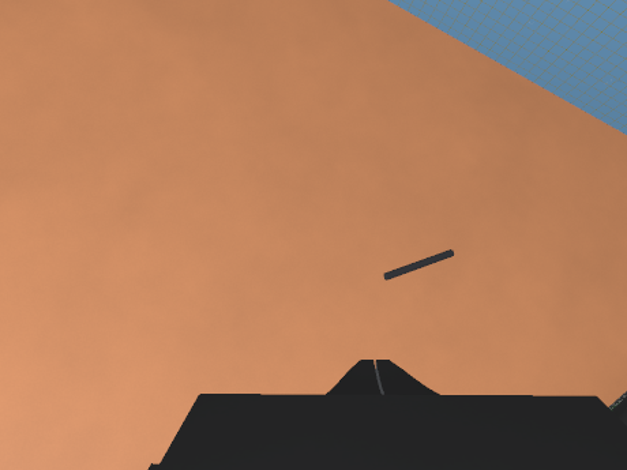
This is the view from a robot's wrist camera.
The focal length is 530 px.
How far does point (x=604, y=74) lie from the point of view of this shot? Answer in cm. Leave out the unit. 73.5
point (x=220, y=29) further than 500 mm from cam No
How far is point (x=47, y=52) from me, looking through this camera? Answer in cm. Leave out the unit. 28.9
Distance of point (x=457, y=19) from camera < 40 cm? No
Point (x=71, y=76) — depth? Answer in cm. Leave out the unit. 28.7
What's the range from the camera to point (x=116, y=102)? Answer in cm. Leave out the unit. 28.7
